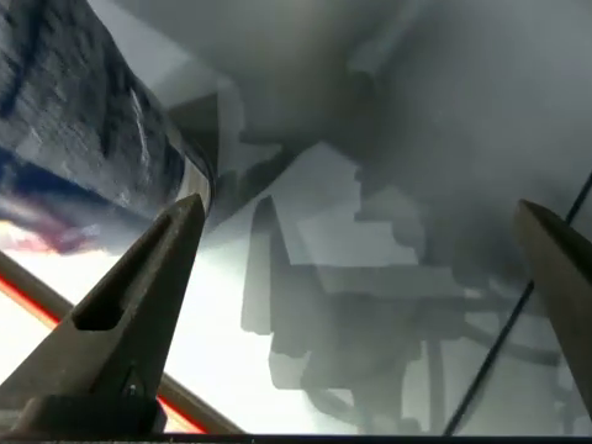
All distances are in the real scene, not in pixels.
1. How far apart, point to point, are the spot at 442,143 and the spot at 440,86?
1.3 in
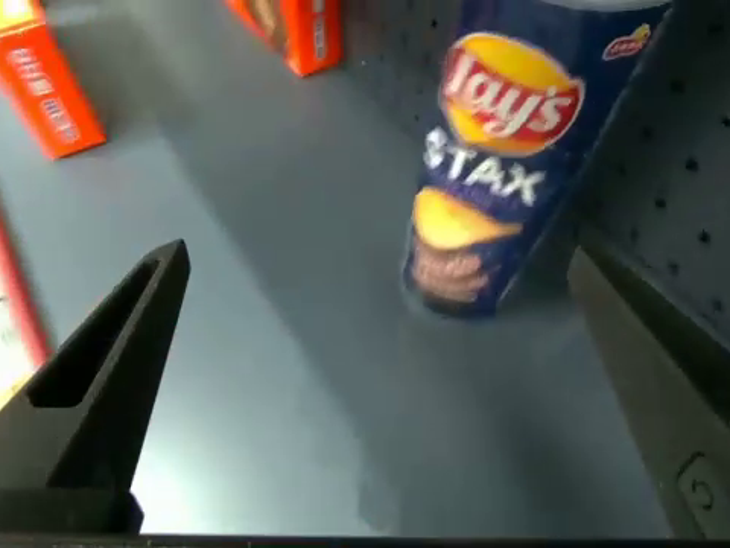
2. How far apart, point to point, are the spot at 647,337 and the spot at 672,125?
7.0 in
